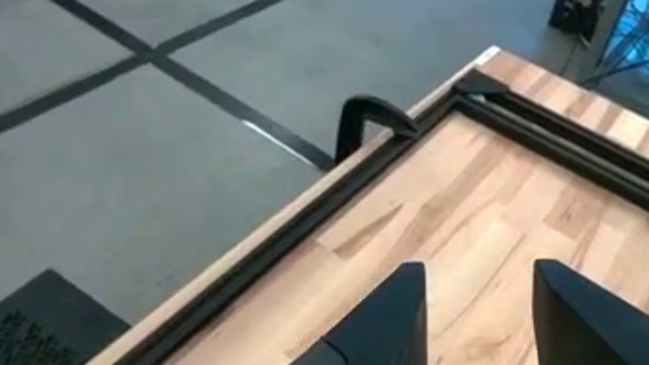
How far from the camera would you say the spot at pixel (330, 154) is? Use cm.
203.6 centimetres
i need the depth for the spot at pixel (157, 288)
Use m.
1.627 metres
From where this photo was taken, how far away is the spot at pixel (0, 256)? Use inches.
66.2 inches
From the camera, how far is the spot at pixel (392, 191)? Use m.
0.701 metres
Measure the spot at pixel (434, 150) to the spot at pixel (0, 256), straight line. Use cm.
133.8 centimetres
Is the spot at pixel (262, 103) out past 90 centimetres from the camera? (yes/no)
Yes
